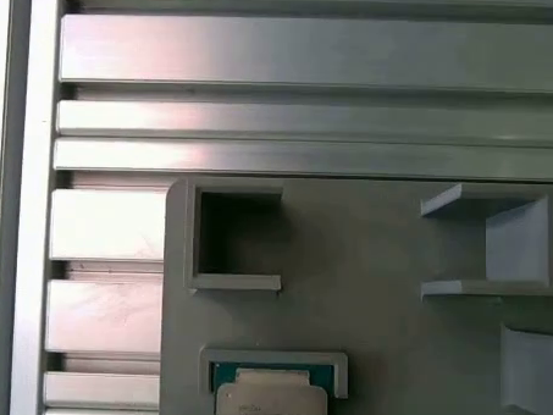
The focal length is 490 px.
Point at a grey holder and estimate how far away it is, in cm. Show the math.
Pixel: (515, 221)
Endpoints: (487, 188), (489, 294)
Apparent span = √((489 - 487)² + (294 - 188)²) = 106 px
Real span ≈ 3.6 cm
Depth = focal length × real span / apparent span = 490 × 3.6 / 106 = 16.6 cm
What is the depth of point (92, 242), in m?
0.211
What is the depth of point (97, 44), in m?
0.216
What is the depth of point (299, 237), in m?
0.204
